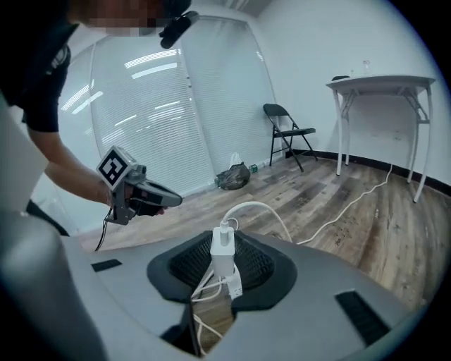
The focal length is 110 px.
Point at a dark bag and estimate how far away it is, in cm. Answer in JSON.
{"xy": [232, 180], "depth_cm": 99.8}
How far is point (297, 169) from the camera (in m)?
1.052
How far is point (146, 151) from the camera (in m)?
0.927
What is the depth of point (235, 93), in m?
1.065
